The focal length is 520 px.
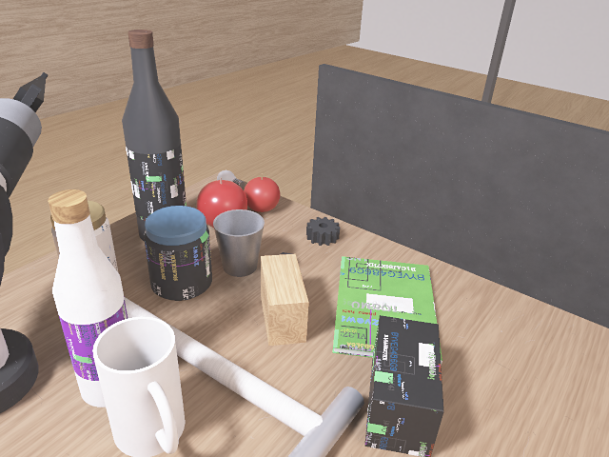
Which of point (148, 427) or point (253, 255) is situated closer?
point (148, 427)

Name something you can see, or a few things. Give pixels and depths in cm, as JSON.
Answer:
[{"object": "bottle", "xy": [151, 136], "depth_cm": 69.3}, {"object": "book", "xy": [376, 297], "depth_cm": 69.0}, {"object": "cup", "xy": [239, 247], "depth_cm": 69.3}, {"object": "box", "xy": [405, 387], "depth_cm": 48.6}]

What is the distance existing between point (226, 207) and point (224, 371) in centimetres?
30.0

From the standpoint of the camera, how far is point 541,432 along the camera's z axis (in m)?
0.535

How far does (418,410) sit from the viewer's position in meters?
0.472

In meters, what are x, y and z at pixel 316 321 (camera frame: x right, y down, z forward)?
(0.015, 0.118, 0.660)

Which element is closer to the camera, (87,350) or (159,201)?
(87,350)

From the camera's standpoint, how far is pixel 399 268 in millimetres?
749

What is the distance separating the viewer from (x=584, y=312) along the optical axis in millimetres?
1042

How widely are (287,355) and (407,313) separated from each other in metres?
0.167

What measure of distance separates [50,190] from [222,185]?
218.8cm

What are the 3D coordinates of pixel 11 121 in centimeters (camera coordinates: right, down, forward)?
(-33.7, -12.3, 59.7)

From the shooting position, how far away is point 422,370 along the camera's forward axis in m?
0.505

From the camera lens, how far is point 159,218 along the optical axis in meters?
0.657

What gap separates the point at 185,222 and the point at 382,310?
275 millimetres

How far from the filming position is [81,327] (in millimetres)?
477

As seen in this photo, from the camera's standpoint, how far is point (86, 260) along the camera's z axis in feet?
1.499

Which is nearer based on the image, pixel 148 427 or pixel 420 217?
pixel 148 427
